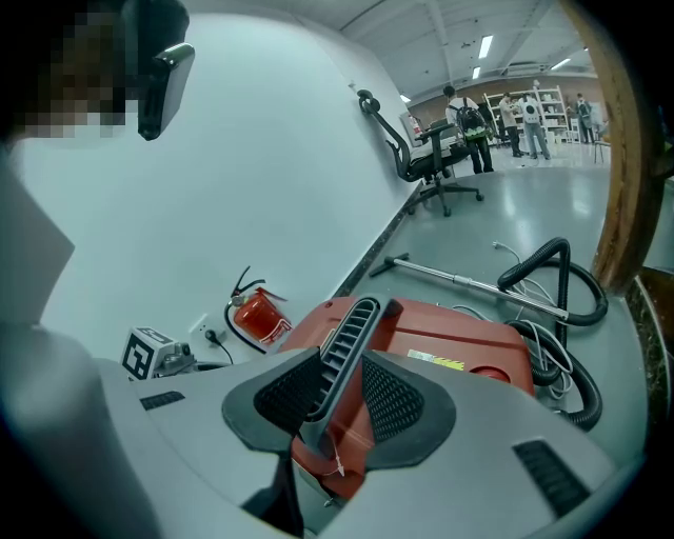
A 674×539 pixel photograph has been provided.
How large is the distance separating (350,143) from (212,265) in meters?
1.07

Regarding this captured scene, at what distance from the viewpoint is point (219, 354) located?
1.441 feet

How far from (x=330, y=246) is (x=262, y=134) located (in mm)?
611

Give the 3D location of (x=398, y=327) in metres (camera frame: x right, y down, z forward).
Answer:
(0.058, 0.057, 0.144)

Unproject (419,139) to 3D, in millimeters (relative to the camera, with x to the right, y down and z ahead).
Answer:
(757, -1230, 1154)

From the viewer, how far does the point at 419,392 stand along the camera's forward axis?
53mm

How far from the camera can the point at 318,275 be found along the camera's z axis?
748mm

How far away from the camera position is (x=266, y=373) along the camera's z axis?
0.07 meters

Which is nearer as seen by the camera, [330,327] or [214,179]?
[330,327]

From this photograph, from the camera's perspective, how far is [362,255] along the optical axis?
0.97 metres

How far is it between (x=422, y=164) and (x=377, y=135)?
53.1cm

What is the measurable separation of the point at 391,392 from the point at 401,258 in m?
0.87

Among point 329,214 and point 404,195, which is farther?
point 404,195

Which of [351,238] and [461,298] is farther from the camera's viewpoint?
[351,238]

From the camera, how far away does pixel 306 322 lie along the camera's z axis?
0.21 meters

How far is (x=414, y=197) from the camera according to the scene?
1592 millimetres

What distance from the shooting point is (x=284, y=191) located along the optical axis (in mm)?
617

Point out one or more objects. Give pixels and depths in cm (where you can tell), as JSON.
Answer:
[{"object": "black hose", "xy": [562, 278]}, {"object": "black ribbed handle", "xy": [352, 338], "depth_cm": 11.3}, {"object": "metal wand", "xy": [462, 279], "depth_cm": 51.6}]
